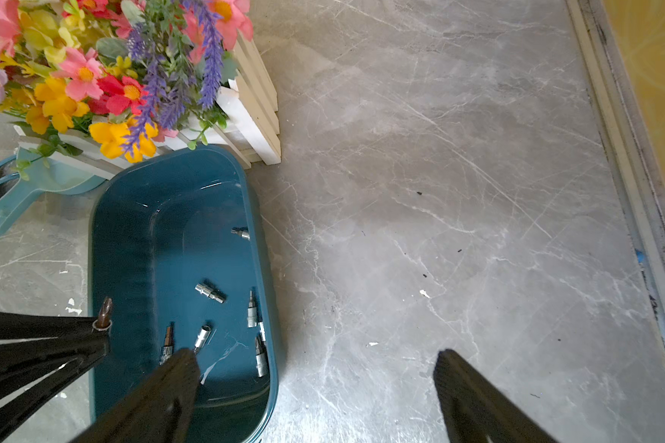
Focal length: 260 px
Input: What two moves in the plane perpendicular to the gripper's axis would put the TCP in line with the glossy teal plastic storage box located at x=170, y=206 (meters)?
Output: Left 0.175m, down 0.042m.
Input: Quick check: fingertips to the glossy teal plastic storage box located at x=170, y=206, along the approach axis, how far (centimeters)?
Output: 22.0cm.
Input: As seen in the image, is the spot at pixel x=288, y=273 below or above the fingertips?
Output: Above.
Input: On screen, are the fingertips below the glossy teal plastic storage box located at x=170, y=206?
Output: Yes.
